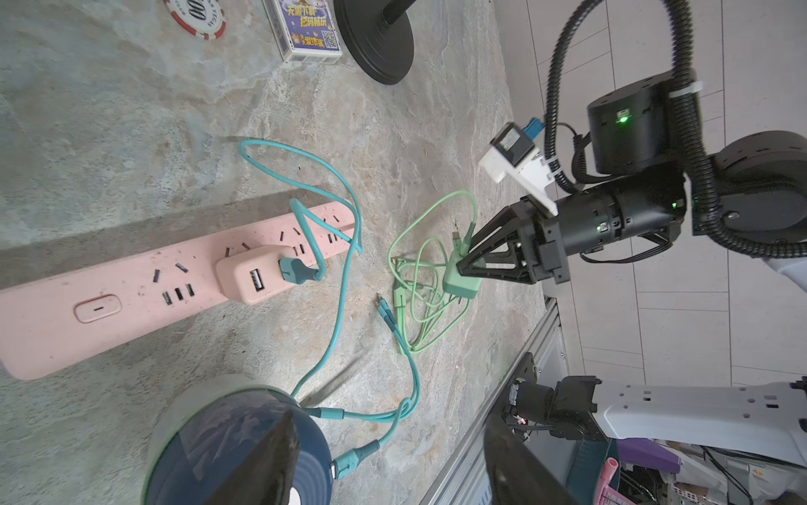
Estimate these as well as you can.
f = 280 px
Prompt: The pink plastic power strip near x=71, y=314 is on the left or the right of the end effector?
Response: Left

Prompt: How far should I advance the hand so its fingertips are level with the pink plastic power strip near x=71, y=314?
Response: 5.8 centimetres

